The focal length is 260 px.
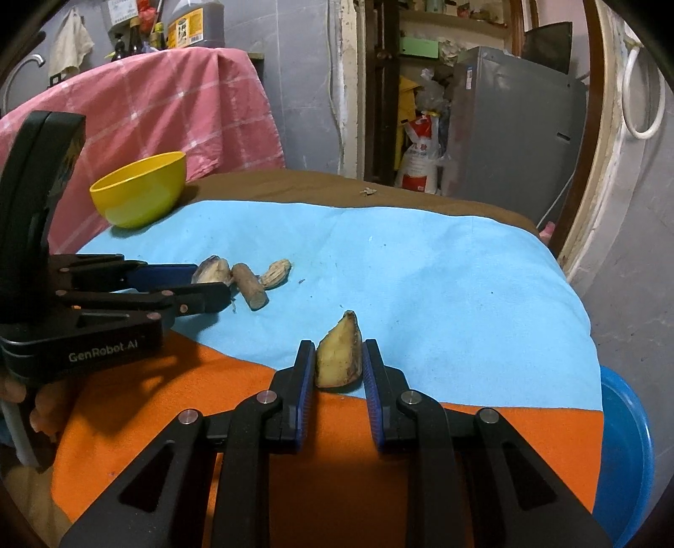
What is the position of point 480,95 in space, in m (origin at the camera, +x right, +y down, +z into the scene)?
(0.509, -0.646, 0.616)

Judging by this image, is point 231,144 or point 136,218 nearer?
point 136,218

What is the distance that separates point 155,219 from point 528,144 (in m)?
1.109

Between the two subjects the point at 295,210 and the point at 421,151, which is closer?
the point at 295,210

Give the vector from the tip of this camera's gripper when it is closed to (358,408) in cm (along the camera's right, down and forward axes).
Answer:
(0.9, 1.5, -3.4)

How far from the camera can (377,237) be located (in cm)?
18.3

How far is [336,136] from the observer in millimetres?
585

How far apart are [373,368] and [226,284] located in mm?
109

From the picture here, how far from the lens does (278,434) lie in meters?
0.063

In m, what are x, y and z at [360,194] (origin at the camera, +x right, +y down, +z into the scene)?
(0.024, -0.080, 0.228)

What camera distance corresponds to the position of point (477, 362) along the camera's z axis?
0.313 ft

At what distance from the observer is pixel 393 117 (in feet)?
3.839

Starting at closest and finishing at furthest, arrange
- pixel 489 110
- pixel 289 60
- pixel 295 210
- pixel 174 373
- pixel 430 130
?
pixel 174 373
pixel 295 210
pixel 289 60
pixel 489 110
pixel 430 130

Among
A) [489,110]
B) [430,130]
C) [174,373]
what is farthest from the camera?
[430,130]

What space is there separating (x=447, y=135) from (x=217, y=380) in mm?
1552

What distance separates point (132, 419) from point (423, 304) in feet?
0.532

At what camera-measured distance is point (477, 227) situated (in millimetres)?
167

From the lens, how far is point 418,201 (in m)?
0.209

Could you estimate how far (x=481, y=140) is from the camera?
73.5 cm

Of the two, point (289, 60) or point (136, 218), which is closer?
point (136, 218)

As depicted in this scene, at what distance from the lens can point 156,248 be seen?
0.662ft

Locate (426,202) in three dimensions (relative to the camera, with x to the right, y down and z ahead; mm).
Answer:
(79, -68, 208)

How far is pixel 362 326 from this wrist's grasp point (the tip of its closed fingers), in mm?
19

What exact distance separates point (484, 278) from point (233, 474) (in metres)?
0.147

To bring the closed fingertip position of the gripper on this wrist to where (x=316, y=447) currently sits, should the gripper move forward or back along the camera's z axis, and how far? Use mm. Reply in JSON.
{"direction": "back", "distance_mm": 47}

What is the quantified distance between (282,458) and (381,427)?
42 mm

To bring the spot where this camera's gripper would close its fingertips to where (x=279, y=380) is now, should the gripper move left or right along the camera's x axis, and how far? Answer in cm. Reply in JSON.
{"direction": "left", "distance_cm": 2.1}
